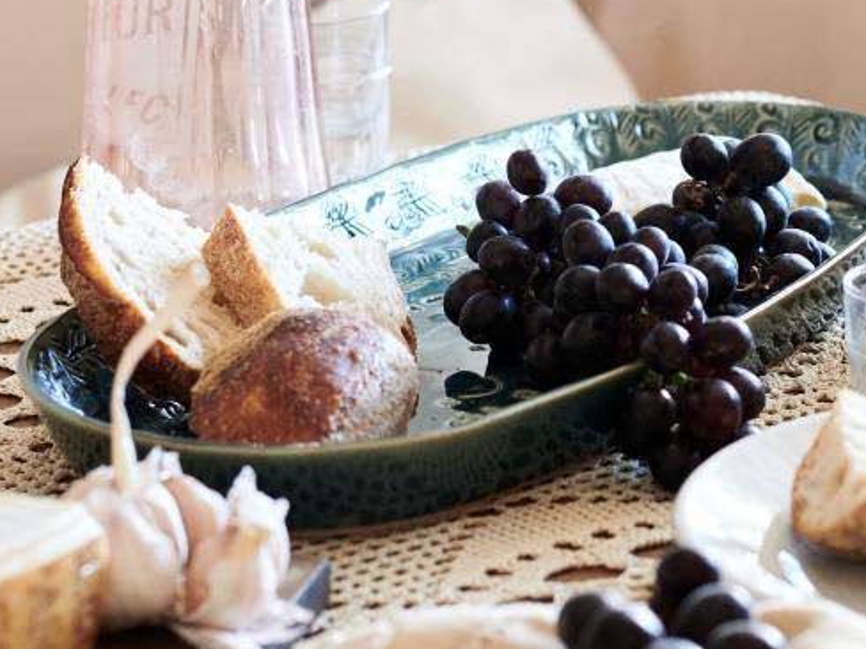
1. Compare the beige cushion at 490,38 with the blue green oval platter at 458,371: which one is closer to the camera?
The blue green oval platter is nearer the lens.
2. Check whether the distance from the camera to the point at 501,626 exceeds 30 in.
Yes.
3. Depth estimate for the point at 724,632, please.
I'd say 94.0 cm.
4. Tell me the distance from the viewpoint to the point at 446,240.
The depth is 137.1 cm.
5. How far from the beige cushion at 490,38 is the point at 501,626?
Just about 126.2 cm.
